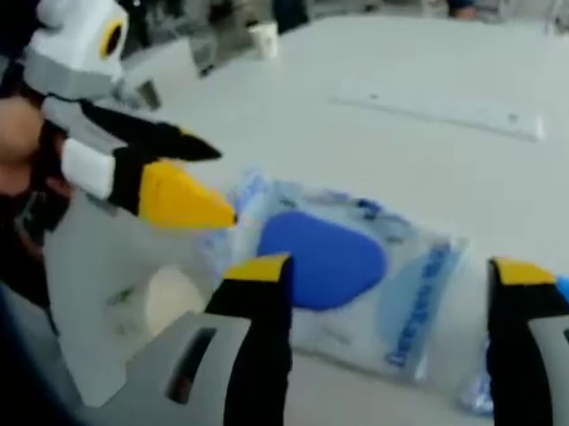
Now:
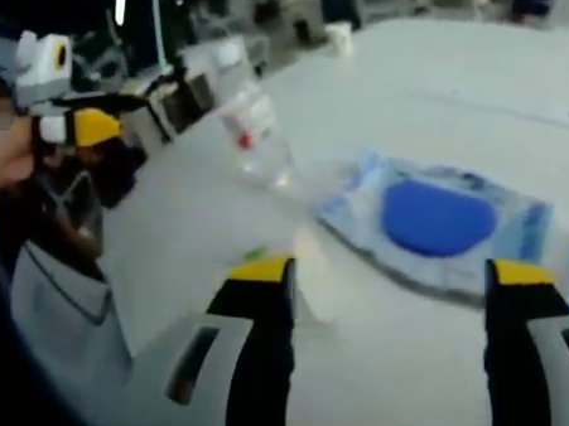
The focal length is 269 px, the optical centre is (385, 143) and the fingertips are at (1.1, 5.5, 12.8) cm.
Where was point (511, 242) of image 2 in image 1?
[402, 296]
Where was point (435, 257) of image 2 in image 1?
[309, 312]
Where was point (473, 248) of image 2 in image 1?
[354, 302]
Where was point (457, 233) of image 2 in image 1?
[338, 281]
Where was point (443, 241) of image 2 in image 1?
[320, 291]
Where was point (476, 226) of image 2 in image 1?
[361, 272]
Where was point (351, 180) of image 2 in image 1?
[233, 211]
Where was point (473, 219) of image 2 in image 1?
[359, 263]
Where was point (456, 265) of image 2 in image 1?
[331, 323]
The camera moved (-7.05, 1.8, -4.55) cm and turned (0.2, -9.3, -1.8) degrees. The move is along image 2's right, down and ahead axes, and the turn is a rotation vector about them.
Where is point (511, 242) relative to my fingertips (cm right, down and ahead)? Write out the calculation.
Match in image 1: (402, 296)
Lens distortion: too large to triangulate
Depth ≈ 18.9 cm
Right of the camera ≈ 10.2 cm
Down from the camera ≈ 8.1 cm
From the fingertips = (right, down, depth) − fingertips = (10.2, 8.1, 18.9) − (1.1, 5.5, 12.8) = (9.1, 2.6, 6.1) cm
Would the fingertips close on that exact spot? no
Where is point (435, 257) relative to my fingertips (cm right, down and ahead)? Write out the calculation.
Match in image 1: (309, 312)
Lens distortion: too large to triangulate
Depth ≈ 19.8 cm
Right of the camera ≈ 4.0 cm
Down from the camera ≈ 9.2 cm
From the fingertips = (right, down, depth) − fingertips = (4.0, 9.2, 19.8) − (1.1, 5.5, 12.8) = (2.9, 3.7, 7.0) cm
Would the fingertips close on that exact spot? no
